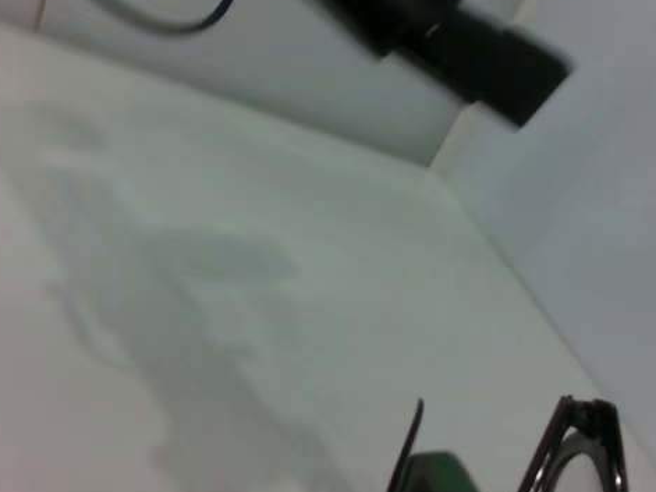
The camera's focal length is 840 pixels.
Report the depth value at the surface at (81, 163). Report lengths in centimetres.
47.1 centimetres or so.
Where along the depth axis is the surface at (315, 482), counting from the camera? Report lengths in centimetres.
The surface at (315, 482) sits about 35.2 centimetres away.
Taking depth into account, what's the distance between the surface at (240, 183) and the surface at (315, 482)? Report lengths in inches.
Straight line: 9.5 inches.
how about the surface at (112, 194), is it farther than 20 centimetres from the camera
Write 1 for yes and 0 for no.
1
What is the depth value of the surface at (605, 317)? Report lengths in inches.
The surface at (605, 317) sits about 21.2 inches away.
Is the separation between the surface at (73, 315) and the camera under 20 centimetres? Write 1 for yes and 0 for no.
0
